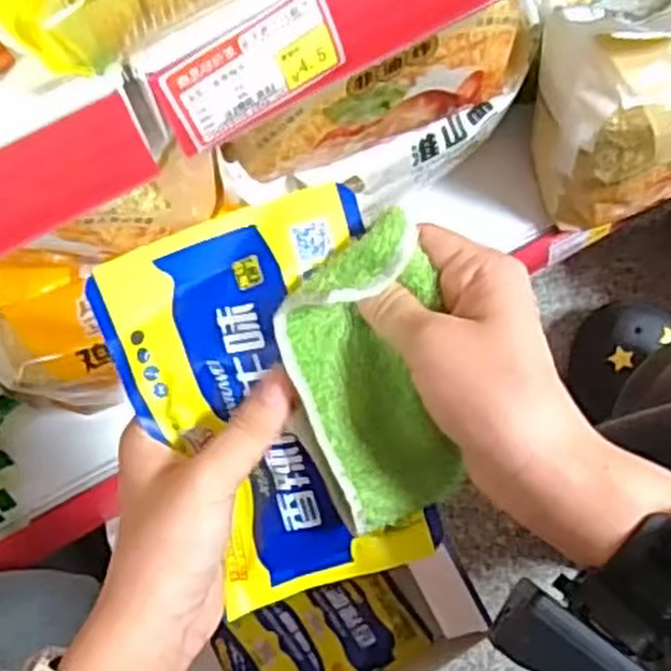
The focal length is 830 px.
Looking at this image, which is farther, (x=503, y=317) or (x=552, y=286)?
(x=552, y=286)

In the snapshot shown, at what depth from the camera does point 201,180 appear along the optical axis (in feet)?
1.747

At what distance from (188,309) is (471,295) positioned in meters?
0.112

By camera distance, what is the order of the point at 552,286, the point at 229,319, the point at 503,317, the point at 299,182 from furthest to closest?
the point at 552,286 > the point at 299,182 > the point at 229,319 > the point at 503,317

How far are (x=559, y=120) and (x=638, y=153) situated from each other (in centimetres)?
6.2

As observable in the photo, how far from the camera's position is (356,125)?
1.810 ft

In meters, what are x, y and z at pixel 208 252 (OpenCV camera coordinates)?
(-0.050, -0.032, 0.340)

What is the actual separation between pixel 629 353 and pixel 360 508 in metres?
0.464

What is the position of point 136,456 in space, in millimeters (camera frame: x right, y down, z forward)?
(-79, 49, 331)

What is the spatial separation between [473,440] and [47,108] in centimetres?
20.5

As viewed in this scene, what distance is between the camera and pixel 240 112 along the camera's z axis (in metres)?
0.365

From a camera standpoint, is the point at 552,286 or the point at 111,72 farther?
the point at 552,286

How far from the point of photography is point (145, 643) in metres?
0.298

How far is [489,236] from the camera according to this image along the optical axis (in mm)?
723

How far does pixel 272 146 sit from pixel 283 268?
21.6 cm

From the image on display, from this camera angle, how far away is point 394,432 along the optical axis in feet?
1.127

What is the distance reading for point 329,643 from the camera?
698mm

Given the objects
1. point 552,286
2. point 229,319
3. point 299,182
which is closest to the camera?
point 229,319

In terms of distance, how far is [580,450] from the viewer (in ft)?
0.927

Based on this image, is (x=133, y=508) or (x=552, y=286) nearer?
(x=133, y=508)

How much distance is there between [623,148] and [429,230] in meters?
0.330

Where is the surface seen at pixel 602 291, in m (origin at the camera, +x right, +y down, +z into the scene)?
(0.264, -0.040, 0.821)

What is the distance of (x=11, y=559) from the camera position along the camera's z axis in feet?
2.193
